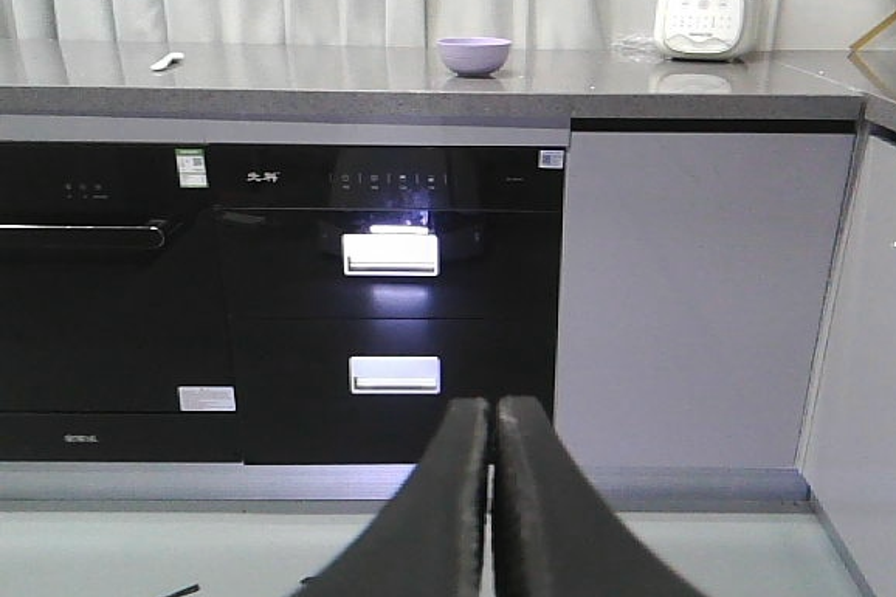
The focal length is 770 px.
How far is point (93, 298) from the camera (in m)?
1.347
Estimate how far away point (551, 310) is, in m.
1.369
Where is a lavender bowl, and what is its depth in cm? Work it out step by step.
Location: (467, 55)
Opposite edges: (441, 57), (506, 57)
Span in the image = 506 − 441 = 65 px
Real span ≈ 11.2 cm
Depth = focal length × real span / span in the image = 770 × 11.2 / 65 = 132.7 cm
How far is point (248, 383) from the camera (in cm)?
142.0
